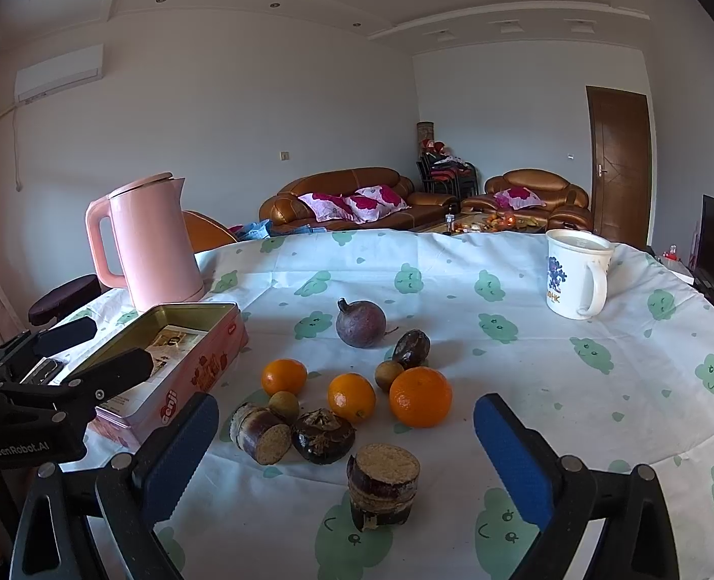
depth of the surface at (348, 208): 2748 millimetres
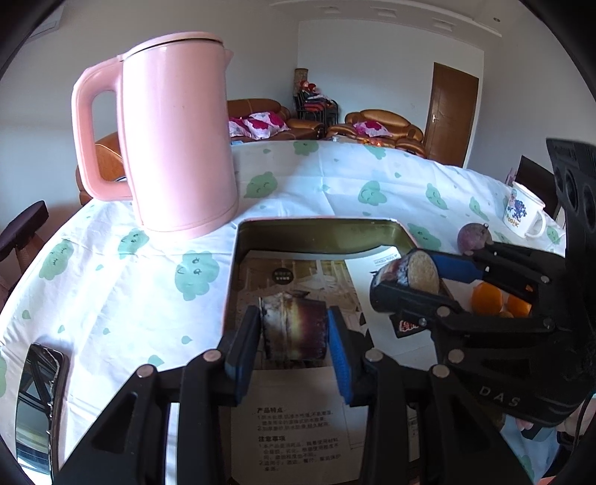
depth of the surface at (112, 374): 113 millimetres
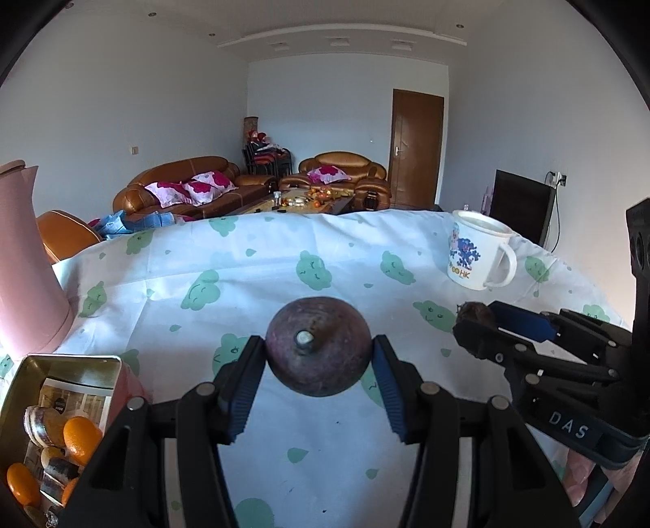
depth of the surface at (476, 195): 2485 millimetres
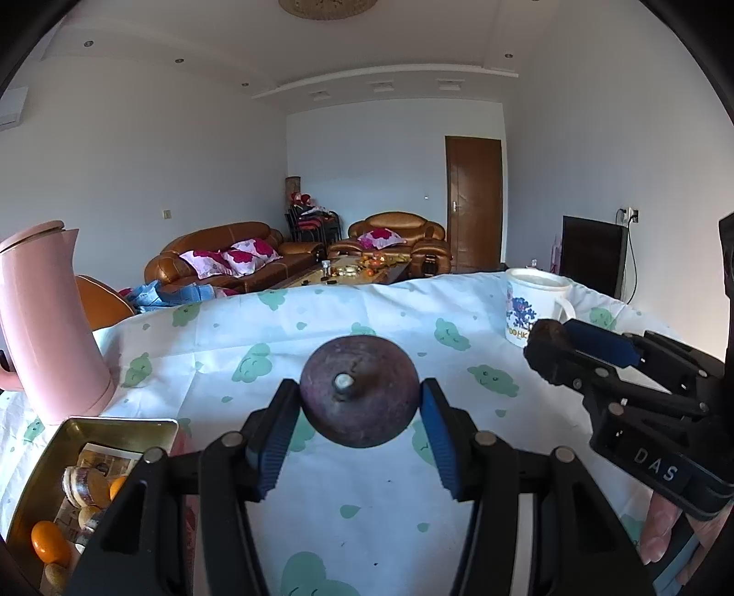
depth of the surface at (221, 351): 331 millimetres
